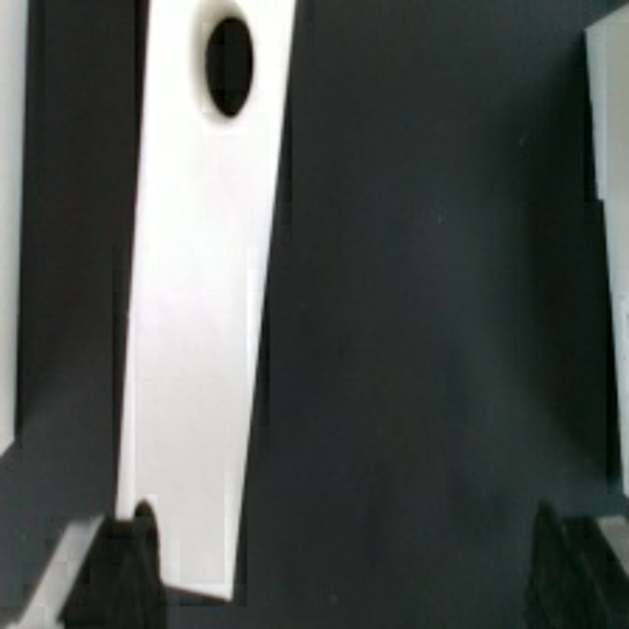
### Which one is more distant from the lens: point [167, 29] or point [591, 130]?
point [591, 130]

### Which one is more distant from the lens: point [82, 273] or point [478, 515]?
point [478, 515]

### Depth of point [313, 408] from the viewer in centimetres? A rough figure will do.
14 cm

